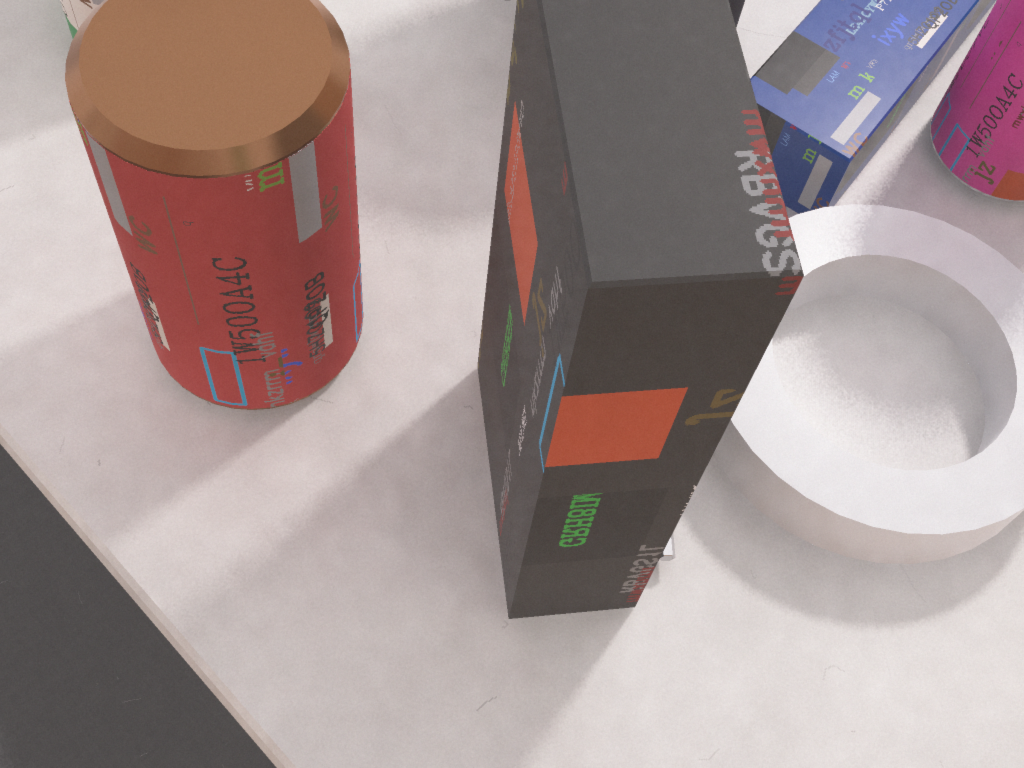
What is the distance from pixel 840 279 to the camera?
0.41 metres

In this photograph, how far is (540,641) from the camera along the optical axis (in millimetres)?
355

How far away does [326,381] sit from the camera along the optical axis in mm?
382

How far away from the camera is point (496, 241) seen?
323mm

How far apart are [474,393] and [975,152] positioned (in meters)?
0.19

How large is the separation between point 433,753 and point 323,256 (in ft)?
0.45

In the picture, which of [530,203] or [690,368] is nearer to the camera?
[690,368]

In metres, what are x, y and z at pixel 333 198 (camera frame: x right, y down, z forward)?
(-0.045, -0.047, 0.314)

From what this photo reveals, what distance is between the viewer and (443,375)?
0.39 metres

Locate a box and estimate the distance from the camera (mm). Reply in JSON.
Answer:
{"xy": [621, 287], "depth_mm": 206}

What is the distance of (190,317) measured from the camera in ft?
1.10

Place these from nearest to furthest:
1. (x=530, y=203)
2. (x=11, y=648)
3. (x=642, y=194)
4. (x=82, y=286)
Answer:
1. (x=642, y=194)
2. (x=530, y=203)
3. (x=82, y=286)
4. (x=11, y=648)

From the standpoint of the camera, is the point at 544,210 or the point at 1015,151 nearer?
the point at 544,210

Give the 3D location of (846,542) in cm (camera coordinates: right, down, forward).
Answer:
(9.9, 4.7, 36.7)

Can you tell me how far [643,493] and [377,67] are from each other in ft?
0.76

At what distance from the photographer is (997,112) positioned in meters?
0.41

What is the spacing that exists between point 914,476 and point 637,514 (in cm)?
10.9

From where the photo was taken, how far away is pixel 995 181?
434 millimetres
